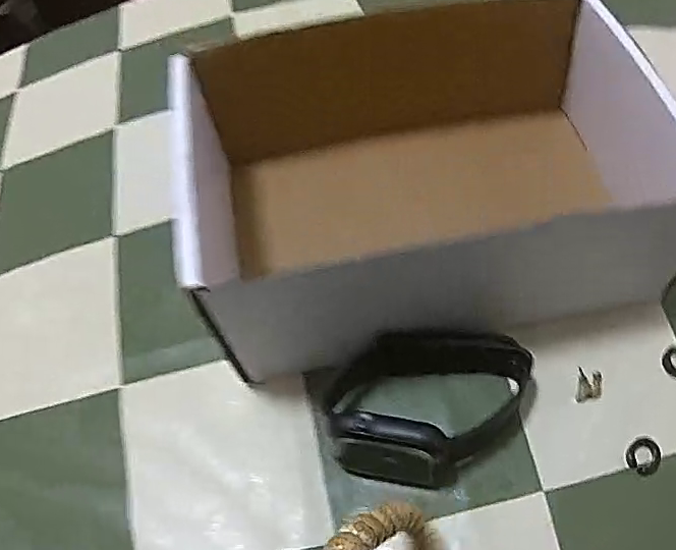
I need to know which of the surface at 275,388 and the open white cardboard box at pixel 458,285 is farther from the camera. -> surface at 275,388
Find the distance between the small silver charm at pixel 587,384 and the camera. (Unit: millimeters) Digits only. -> 219
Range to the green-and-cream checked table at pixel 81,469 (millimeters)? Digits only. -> 226
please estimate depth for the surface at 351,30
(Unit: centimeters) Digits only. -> 24.8
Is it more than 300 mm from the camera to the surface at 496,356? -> No.
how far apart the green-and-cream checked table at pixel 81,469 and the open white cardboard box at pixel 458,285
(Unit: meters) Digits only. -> 0.161
